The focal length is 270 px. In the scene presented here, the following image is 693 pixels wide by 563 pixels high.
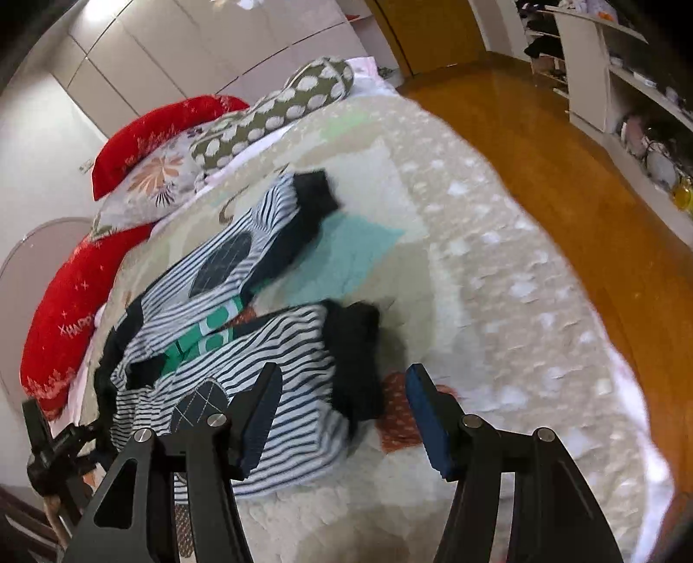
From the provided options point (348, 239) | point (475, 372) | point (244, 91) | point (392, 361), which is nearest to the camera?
point (475, 372)

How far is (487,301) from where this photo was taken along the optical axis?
13.1cm

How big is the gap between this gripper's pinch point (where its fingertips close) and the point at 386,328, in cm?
3.8

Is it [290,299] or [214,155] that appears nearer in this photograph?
[290,299]

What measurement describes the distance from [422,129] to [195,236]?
357 mm

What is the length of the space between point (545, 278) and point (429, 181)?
0.382 ft

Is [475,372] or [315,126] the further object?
[315,126]

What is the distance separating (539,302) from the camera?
119mm

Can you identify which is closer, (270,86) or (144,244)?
(144,244)

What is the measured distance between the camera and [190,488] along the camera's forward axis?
0.04 metres

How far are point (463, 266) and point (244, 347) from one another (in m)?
0.15

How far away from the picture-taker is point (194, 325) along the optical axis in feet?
0.72

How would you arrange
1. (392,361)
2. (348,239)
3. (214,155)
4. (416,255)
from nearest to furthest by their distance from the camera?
1. (392,361)
2. (416,255)
3. (348,239)
4. (214,155)

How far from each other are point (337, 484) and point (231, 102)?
1.04 metres

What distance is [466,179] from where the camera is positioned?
18.4 cm

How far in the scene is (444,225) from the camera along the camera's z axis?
0.541 ft

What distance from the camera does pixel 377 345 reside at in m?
0.15

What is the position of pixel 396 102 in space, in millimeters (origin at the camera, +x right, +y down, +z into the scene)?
(85, -305, 325)

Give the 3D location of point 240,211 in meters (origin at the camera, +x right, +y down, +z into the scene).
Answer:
(-0.131, -0.114, 0.316)

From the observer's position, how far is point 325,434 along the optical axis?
123mm

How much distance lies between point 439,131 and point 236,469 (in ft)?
1.08

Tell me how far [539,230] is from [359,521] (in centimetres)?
20.9

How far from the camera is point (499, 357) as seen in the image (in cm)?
11.5

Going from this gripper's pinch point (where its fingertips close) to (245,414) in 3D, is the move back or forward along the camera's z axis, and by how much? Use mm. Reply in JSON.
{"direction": "back", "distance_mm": 50}

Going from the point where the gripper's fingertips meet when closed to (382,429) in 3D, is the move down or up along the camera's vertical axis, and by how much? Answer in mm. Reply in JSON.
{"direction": "down", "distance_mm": 30}

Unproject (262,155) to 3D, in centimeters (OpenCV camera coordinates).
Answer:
(-14.5, -26.6, 42.5)

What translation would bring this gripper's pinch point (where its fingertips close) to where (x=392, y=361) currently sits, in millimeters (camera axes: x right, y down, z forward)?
(26, -3, 10)
